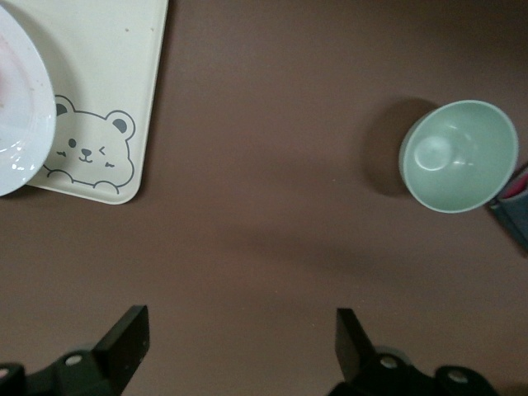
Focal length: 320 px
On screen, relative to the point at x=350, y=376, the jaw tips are higher.
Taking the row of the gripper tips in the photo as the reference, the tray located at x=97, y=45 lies above it.
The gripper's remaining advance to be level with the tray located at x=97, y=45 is 21 cm.
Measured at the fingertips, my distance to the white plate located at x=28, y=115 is 35 cm.
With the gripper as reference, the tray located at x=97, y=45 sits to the left.
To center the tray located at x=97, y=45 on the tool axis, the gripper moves 17 cm left and 20 cm up.
